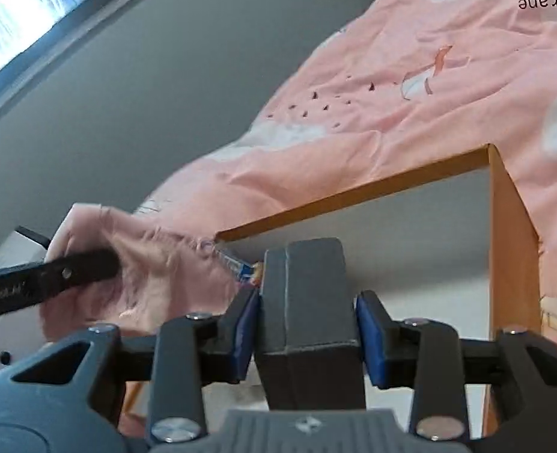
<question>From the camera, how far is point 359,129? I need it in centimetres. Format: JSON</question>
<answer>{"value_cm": 60.7}</answer>
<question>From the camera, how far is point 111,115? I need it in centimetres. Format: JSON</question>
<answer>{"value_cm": 145.0}</answer>
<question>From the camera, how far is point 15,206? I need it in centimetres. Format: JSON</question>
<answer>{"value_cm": 127.7}</answer>
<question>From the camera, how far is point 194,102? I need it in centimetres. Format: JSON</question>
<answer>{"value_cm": 163.0}</answer>
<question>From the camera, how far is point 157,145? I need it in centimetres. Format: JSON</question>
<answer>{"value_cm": 156.3}</answer>
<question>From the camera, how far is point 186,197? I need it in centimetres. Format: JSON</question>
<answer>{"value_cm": 57.0}</answer>
